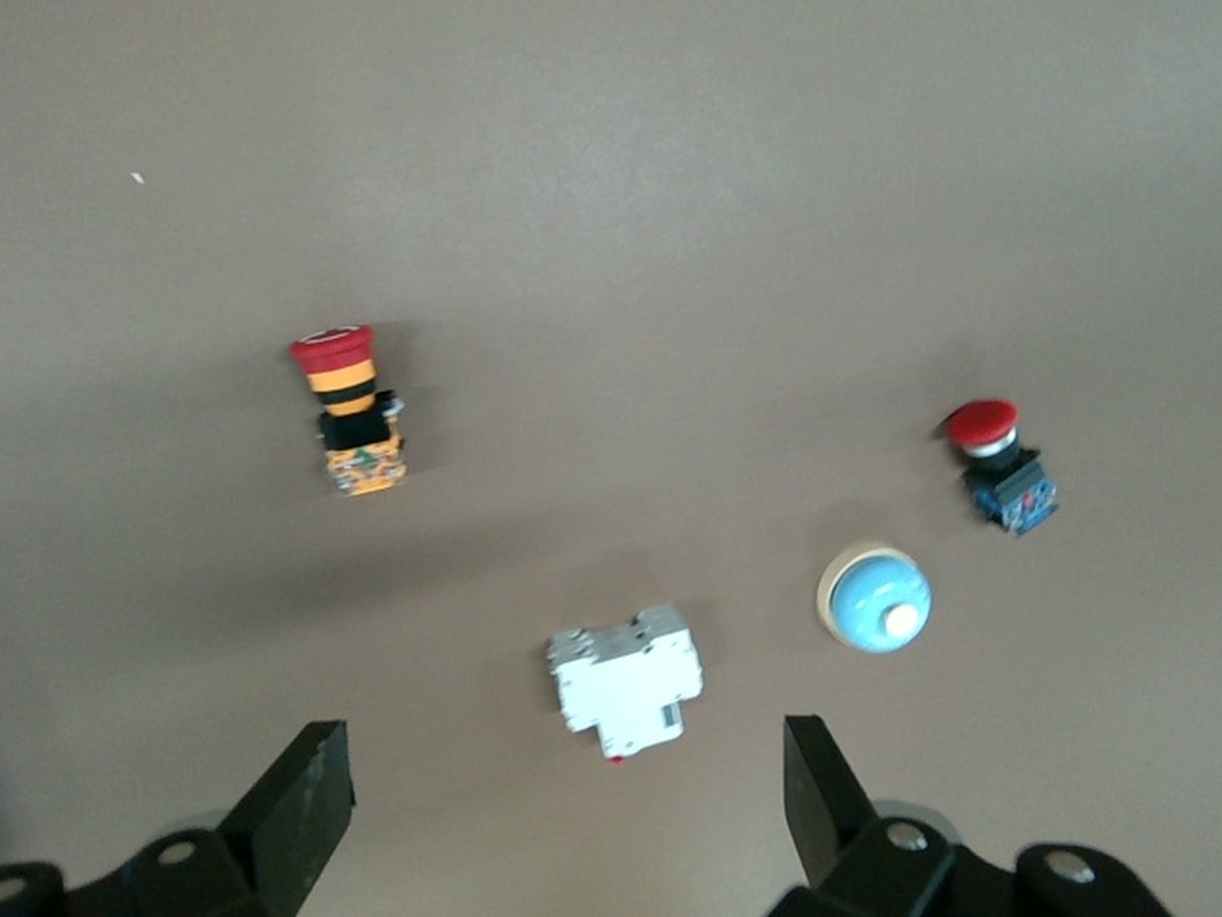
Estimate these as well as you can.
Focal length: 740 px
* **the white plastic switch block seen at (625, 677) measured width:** 8.0 cm.
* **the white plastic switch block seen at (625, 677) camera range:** 40.5 cm.
